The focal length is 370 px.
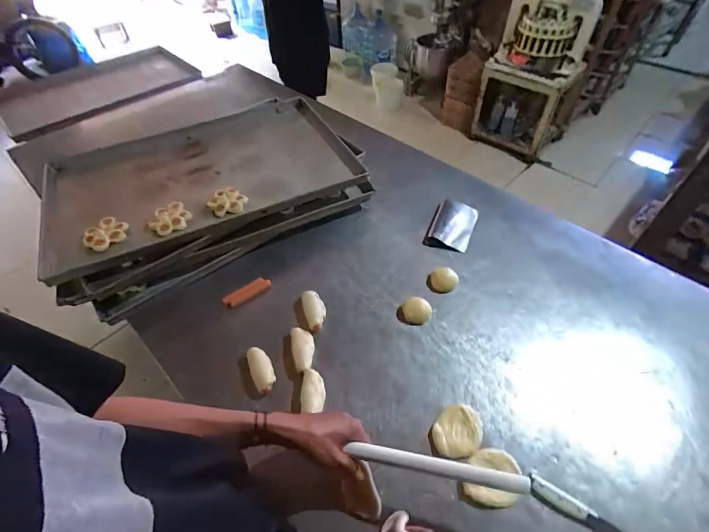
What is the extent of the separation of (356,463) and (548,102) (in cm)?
270.4

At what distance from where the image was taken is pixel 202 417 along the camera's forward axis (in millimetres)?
476

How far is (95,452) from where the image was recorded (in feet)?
0.897

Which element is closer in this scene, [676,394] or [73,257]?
[676,394]

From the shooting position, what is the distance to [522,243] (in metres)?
0.931

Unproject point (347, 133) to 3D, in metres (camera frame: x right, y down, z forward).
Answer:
(-0.023, -0.457, 1.288)

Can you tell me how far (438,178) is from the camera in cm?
104.3

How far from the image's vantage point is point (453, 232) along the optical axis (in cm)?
90.5

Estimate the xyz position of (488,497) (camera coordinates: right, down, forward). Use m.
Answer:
(0.197, 0.341, 0.551)

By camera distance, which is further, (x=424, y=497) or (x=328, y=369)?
(x=328, y=369)

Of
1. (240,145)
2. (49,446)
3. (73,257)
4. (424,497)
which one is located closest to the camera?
(49,446)

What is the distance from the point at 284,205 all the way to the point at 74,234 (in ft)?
1.476

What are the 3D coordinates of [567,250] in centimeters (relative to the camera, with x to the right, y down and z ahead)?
(51.4, -3.8, 90.6)

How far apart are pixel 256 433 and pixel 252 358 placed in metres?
0.214

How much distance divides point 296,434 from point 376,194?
2.126ft

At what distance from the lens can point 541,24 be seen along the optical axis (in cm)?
231.1

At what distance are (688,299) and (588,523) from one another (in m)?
0.530

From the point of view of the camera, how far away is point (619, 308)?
77.5 cm

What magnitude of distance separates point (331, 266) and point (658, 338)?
67.7 centimetres

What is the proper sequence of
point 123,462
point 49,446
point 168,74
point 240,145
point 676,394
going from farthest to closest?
point 168,74 → point 240,145 → point 676,394 → point 123,462 → point 49,446

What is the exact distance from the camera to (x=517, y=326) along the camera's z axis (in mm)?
767

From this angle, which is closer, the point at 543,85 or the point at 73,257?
the point at 73,257

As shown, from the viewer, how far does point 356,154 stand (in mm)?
1011
